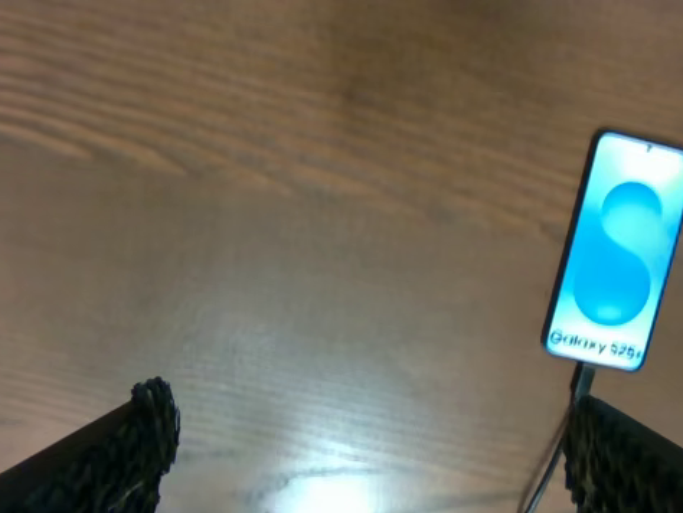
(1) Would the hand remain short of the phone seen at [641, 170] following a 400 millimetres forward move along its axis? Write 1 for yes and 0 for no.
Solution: 0
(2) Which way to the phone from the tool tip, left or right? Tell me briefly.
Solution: Right, as far as I can tell.
